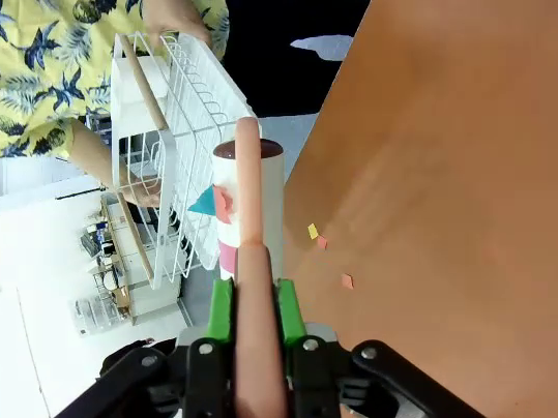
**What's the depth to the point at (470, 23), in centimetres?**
Maybe 32.9 cm.

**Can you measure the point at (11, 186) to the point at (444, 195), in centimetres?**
Around 461.1 cm.

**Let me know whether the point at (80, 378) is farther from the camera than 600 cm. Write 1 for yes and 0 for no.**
0

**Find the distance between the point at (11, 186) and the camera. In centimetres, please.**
Somewhere near 361.5 cm.

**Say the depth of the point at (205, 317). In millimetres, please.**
Estimated at 4739 mm.

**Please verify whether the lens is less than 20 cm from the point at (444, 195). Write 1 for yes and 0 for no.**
0

